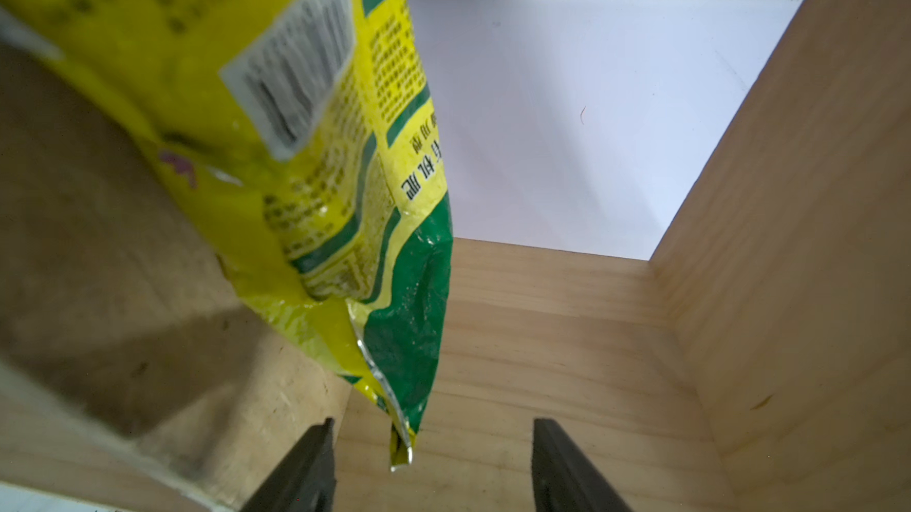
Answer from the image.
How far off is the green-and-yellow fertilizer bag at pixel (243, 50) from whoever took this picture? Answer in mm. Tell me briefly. Somewhere near 48 millimeters.
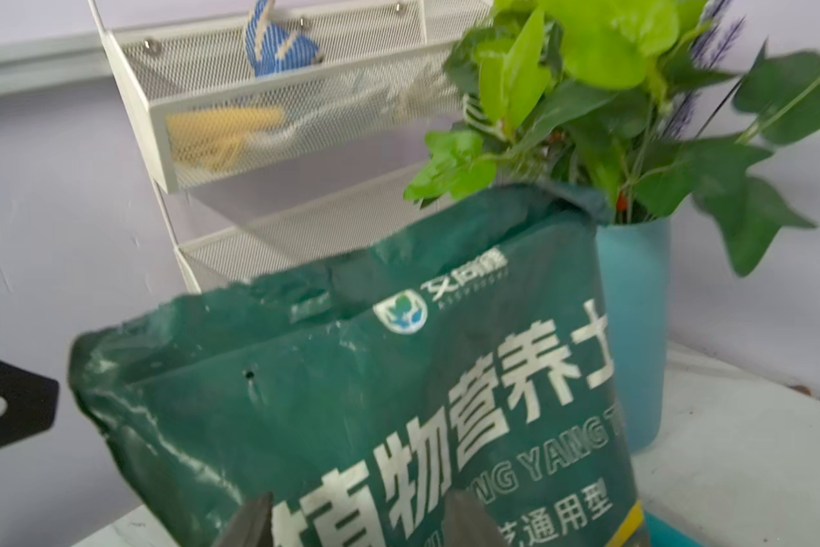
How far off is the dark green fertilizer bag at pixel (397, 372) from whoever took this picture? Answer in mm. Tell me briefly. Somewhere near 134 millimeters.
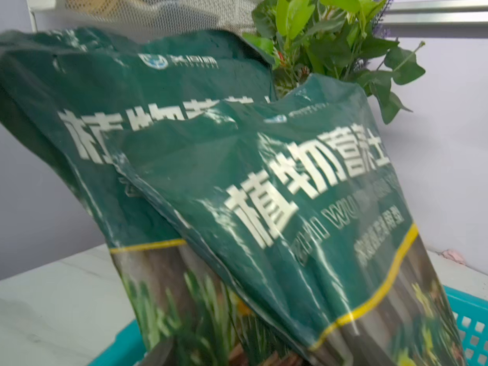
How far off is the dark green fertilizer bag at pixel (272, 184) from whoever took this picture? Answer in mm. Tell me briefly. Somewhere near 127 millimeters.
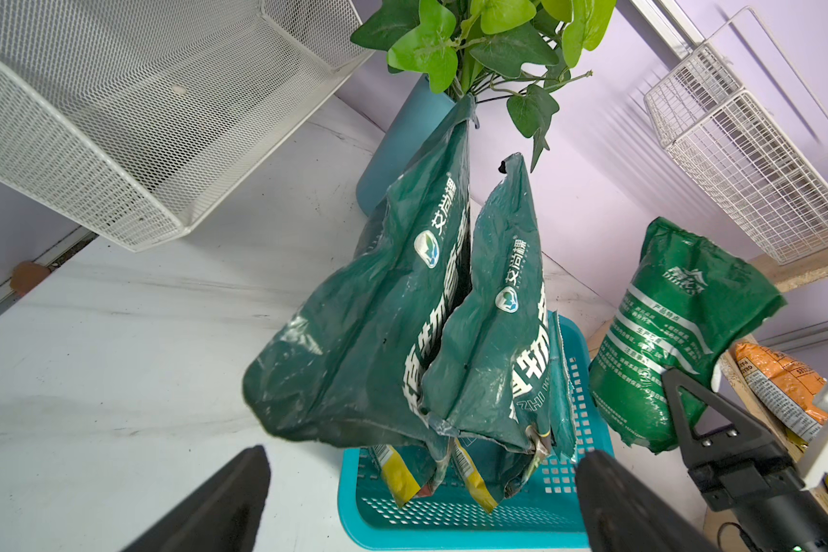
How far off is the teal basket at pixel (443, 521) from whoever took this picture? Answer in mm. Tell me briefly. Somewhere near 283 millimeters.
